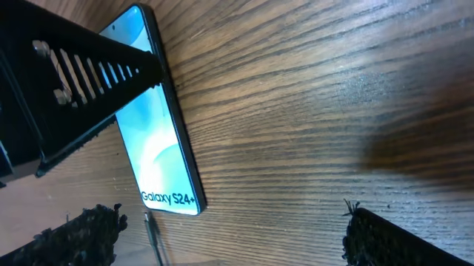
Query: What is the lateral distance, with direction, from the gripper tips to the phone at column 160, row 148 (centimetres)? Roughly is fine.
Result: left 6 centimetres
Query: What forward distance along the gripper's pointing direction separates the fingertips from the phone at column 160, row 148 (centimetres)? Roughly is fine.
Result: roughly 9 centimetres
